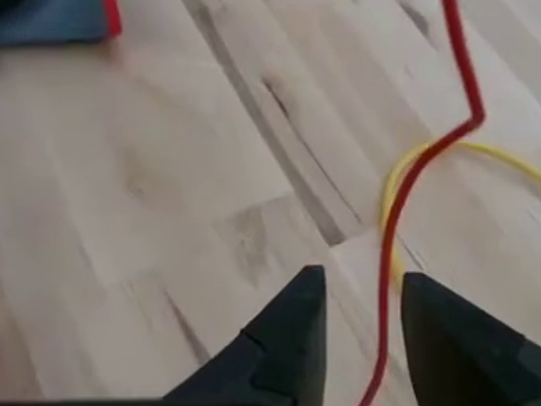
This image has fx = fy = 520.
which is nearer, pixel (119, 314) or pixel (78, 8)
Answer: pixel (119, 314)
how far is it pixel (70, 211) to pixel (302, 15)
Report lengths in centimeters. Leave out the unit.
Answer: 16.8
What's the distance to pixel (149, 192) from the camera position? Report lengths in centimeters. Leave out the unit.
Answer: 21.9
